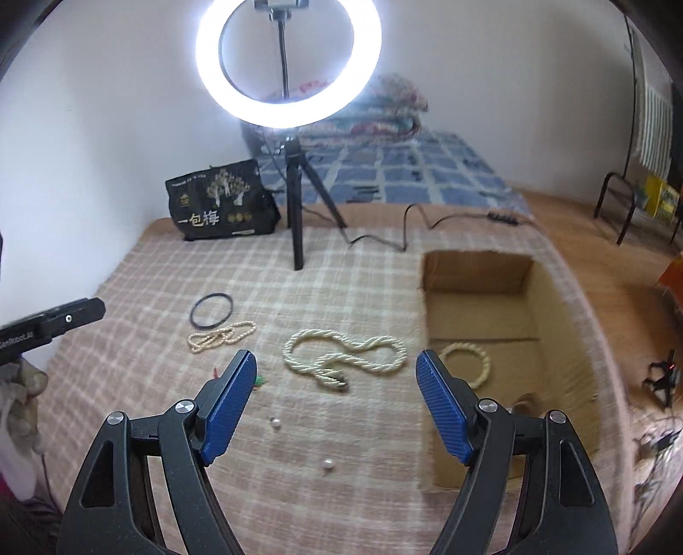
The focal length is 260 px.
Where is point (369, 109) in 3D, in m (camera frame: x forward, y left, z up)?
(0.872, -0.129, 0.689)

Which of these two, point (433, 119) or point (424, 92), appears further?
point (433, 119)

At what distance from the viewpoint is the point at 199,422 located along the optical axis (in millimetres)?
66

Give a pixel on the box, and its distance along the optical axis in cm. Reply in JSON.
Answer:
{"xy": [478, 265], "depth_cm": 29.5}

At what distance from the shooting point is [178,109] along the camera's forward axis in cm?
58.4

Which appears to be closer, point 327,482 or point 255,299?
point 327,482

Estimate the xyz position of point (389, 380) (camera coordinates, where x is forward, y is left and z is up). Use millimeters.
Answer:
(252, -55, -98)

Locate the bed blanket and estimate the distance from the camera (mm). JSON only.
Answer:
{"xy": [128, 278], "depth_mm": 441}

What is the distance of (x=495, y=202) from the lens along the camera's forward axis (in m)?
0.55

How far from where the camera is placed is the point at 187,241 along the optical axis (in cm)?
51.3

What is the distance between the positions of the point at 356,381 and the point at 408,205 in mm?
391

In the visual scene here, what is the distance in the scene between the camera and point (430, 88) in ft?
3.60

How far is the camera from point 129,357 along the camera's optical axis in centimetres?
29.0

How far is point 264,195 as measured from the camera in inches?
17.77

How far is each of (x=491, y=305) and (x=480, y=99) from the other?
4.787ft

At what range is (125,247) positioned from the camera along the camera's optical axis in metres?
0.51

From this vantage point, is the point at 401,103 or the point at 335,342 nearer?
the point at 335,342

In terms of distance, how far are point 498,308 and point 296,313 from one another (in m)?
0.26

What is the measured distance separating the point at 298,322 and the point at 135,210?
0.58m
